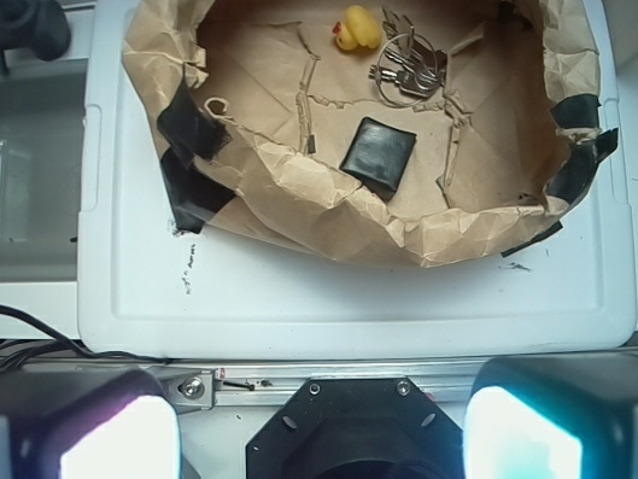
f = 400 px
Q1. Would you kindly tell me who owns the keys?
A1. I'm sorry, but the photo doesn't show who the keys belong to.

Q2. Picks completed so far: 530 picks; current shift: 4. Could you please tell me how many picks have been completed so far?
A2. So far, 530 picks have been completed.

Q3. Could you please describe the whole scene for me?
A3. A crumpled brown paper bag with black tape on it sits on a white plastic surface, holding a yellow rubber duck, a bunch of keys on a ring and a small black object. Parts of the gripper appear along the bottom edge, with bright glowing areas on the left and right. Some dark cables can be seen at the lower left.

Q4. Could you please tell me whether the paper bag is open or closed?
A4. The paper bag is open at the top.

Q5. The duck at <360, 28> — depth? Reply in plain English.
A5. The distance from the camera to the duck at <360, 28> is 29.3 centimetres.

